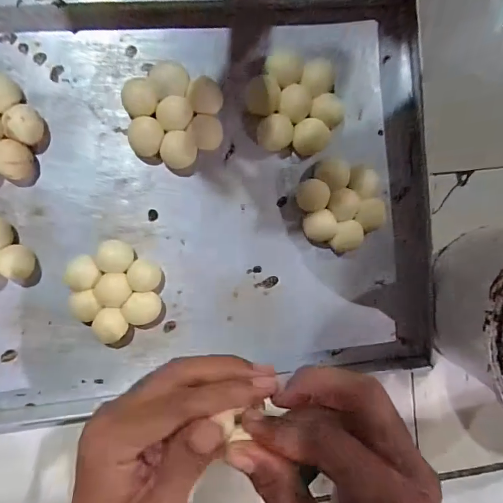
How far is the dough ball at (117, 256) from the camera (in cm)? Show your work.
Endpoints: (95, 256), (135, 256)
Real size ≈ 4.5 cm
Size in the image = 135 - 95 = 40 px
Focal length ≈ 390 px
Depth = focal length * real size / size in the image = 390 * 4.5 / 40 = 43.9 cm
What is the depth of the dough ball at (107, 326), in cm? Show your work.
Endpoints: (91, 326), (128, 326)
Real size ≈ 4.3 cm
Size in the image = 128 - 91 = 37 px
Depth = focal length * real size / size in the image = 390 * 4.3 / 37 = 45.3 cm
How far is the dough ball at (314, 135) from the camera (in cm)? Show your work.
Endpoints: (292, 137), (330, 137)
Real size ≈ 4.4 cm
Size in the image = 330 - 292 = 38 px
Depth = focal length * real size / size in the image = 390 * 4.4 / 38 = 45.2 cm
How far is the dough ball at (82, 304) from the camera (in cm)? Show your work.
Endpoints: (85, 290), (85, 323)
Real size ≈ 3.7 cm
Size in the image = 323 - 290 = 33 px
Depth = focal length * real size / size in the image = 390 * 3.7 / 33 = 43.7 cm
